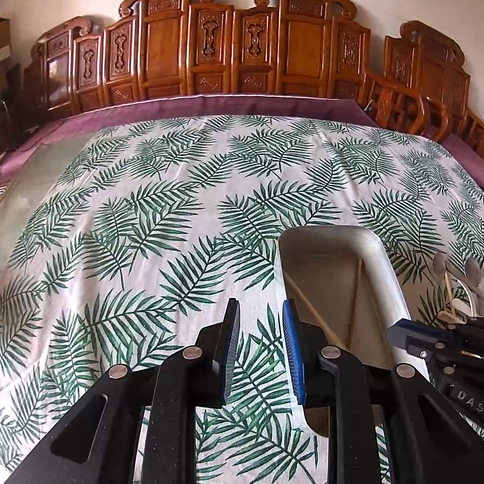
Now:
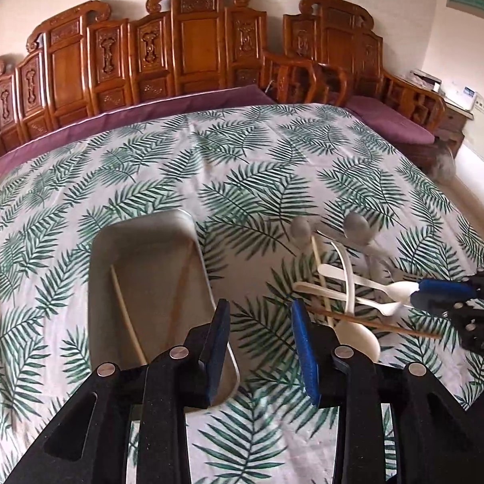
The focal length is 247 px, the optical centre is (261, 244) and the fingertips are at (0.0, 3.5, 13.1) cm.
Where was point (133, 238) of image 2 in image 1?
[309, 245]
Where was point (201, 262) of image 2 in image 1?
[379, 280]
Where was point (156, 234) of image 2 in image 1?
[332, 246]
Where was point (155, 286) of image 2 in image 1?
[327, 297]
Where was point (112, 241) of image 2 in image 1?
[293, 244]
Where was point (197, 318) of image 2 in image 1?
[368, 333]
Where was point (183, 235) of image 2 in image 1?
[355, 252]
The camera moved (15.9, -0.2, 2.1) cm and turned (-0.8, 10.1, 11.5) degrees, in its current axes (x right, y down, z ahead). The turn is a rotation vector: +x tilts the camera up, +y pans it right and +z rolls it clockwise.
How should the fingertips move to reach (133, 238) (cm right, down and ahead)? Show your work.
In image 1: (309, 245)
Lens distortion: too large to triangulate
Estimated depth ~ 26.6 cm
Right of the camera ~ -15.3 cm
Down from the camera ~ -0.7 cm
Offset = (right, down, depth) - fingertips = (-15.3, -0.7, 26.6) - (0.0, 3.5, 13.1) = (-15.3, -4.2, 13.5) cm
Between the fingers? no
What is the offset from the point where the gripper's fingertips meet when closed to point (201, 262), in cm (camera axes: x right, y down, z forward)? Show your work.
In image 1: (379, 280)
Lens distortion: too large to triangulate
Estimated depth ~ 28.3 cm
Right of the camera ~ -7.1 cm
Down from the camera ~ 2.0 cm
Offset = (right, down, depth) - fingertips = (-7.1, 2.0, 28.3) - (0.0, 3.5, 13.1) = (-7.1, -1.5, 15.2) cm
Between the fingers? no
